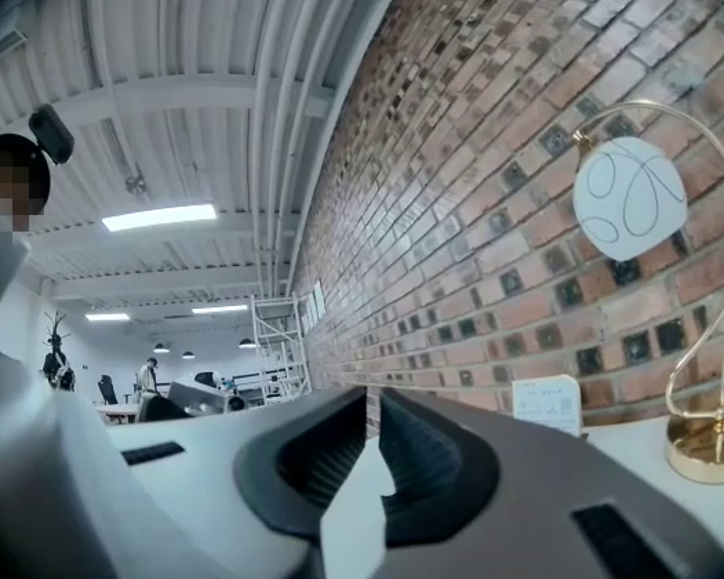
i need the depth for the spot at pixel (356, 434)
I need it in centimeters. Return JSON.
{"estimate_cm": 9.9}
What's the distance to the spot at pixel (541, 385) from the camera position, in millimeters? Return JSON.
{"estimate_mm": 257}
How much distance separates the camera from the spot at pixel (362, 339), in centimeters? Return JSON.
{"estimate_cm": 104.7}
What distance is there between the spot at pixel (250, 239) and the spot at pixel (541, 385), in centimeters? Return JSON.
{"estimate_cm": 366.1}
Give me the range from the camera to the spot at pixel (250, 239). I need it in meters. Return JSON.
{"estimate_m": 3.096}
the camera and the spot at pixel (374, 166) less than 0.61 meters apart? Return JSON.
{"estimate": false}
